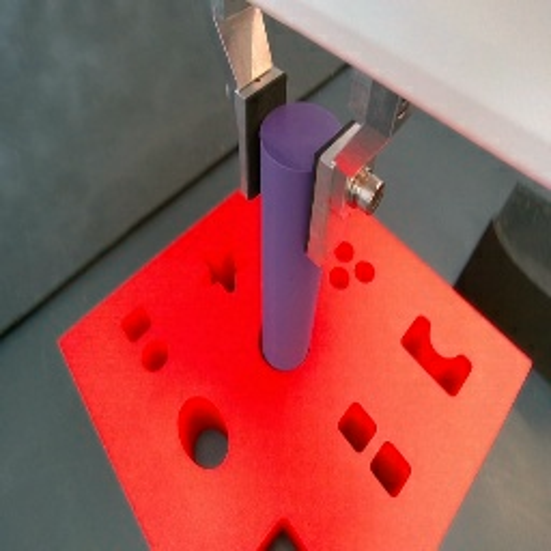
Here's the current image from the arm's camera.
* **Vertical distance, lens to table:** 25.5 cm
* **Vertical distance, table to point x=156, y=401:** 5.0 cm
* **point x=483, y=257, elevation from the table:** 4.9 cm
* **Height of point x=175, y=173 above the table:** 1.6 cm
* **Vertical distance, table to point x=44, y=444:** 0.0 cm
